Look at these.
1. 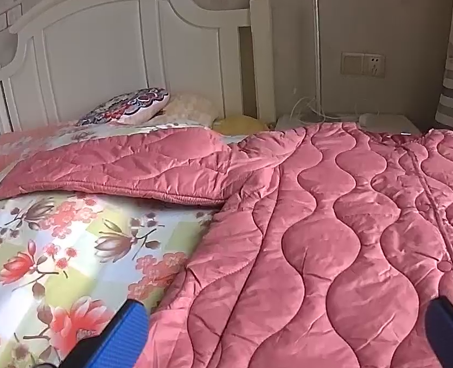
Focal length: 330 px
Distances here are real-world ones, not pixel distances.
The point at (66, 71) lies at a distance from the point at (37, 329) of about 147.3 centimeters.
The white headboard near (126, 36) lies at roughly 130.4 centimeters from the camera.
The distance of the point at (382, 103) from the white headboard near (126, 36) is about 111.5 centimeters.
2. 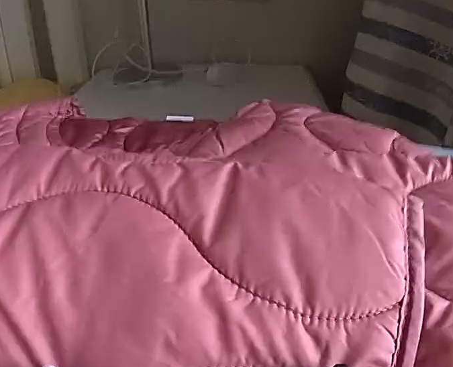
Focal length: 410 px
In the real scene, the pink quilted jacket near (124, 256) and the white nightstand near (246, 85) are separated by 77.1 centimeters, point to point.
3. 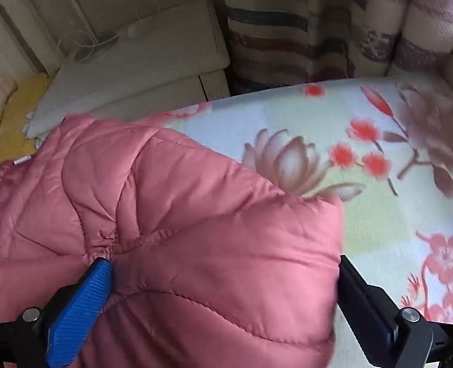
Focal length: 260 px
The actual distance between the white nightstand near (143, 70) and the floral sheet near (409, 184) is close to 53.9 centimeters.
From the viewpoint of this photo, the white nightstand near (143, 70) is 51.0 centimeters away.
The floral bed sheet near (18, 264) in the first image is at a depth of 33.7 centimeters.
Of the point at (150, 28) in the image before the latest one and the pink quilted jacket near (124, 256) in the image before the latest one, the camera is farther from the point at (150, 28) in the image before the latest one.
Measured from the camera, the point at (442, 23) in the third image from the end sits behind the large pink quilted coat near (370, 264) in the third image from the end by 73.9 centimeters.
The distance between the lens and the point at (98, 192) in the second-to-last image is 14.9 centimeters.
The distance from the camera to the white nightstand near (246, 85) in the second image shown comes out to 85.7 centimeters.
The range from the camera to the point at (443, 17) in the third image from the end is 99.4 centimeters.
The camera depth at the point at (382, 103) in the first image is 122.6 centimeters.
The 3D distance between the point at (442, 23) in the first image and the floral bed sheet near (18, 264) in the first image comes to 146.7 centimeters.
